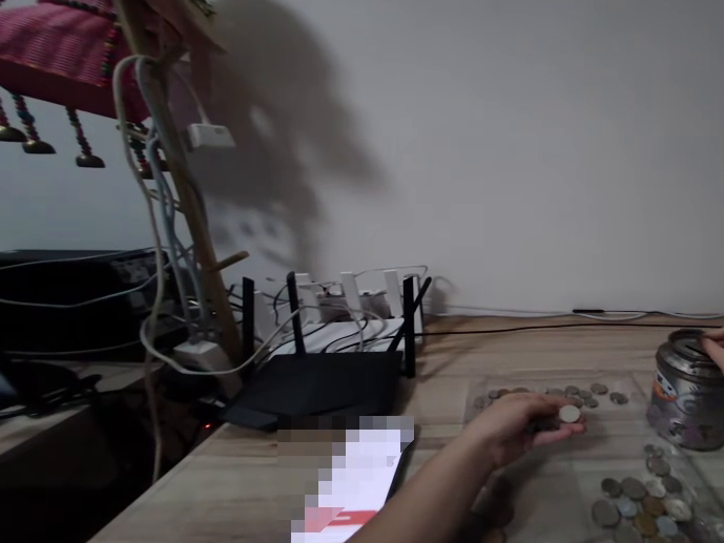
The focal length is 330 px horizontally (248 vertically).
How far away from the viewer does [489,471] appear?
0.31 meters

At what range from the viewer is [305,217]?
31.66 inches

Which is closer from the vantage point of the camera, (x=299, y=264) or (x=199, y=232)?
(x=199, y=232)

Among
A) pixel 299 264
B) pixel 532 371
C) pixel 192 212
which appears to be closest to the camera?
pixel 532 371

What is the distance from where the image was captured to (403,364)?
1.839 ft

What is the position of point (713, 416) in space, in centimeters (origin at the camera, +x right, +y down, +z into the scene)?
(37.9, 23.2, 27.9)

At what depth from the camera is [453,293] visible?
2.574 ft

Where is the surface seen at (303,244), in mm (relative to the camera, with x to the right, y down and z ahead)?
(-112, -80, 841)

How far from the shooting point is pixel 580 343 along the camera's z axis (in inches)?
22.03

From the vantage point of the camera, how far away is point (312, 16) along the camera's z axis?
1870mm

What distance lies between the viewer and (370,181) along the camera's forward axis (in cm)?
74.3

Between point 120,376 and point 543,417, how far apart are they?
74.6 cm

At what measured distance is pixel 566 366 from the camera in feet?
1.65

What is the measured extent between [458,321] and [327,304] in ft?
0.89

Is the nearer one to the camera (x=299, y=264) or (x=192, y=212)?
(x=192, y=212)

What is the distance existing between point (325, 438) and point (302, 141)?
654 millimetres

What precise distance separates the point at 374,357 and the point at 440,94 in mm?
1910

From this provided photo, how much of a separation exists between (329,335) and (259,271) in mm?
295

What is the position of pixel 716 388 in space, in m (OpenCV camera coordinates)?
(0.369, 0.182, 0.263)

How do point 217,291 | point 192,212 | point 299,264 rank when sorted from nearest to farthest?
point 192,212 < point 217,291 < point 299,264

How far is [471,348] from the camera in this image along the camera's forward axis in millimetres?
648

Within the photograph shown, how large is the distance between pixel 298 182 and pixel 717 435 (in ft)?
2.84

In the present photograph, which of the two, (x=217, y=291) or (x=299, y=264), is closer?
(x=217, y=291)
